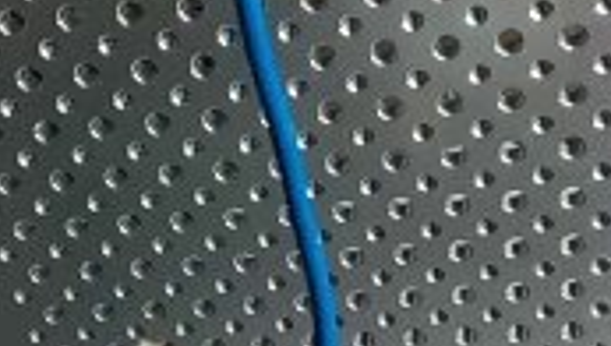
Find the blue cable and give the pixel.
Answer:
(277, 107)

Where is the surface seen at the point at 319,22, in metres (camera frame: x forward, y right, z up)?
(0.339, 0.005, 0.047)

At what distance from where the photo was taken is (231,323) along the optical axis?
0.410 metres

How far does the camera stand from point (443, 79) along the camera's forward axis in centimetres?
34.6

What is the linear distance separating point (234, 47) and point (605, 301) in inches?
6.44

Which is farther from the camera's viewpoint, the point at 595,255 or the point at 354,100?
the point at 595,255

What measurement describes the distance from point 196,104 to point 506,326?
0.143 metres

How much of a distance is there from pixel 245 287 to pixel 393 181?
0.073m

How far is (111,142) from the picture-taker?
372mm

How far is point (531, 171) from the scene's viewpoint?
14.23 inches

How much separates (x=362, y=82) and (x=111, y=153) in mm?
92

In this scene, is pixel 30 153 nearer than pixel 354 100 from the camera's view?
No

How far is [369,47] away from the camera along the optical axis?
0.342 metres

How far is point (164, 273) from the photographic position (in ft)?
1.306

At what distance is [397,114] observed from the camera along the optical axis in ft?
1.168

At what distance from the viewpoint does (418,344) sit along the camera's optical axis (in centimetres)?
40.4

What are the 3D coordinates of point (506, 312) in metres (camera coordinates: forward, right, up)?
(0.392, 0.075, -0.052)
